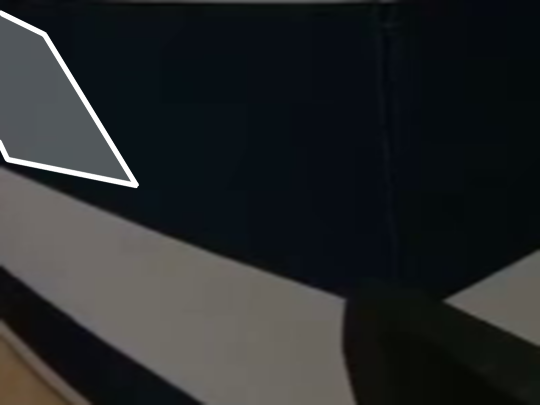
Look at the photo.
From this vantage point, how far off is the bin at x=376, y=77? 6.2 inches
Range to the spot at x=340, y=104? 6.5 inches
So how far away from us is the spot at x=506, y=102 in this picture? 6.9 inches
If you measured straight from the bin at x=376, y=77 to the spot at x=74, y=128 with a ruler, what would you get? 4.1 inches
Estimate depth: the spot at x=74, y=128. 9.2 inches
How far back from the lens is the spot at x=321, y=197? 7.1 inches
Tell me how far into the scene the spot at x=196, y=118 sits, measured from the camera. 7.6 inches
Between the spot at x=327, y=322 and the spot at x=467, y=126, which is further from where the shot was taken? the spot at x=327, y=322
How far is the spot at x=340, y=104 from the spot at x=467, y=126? 1.0 inches
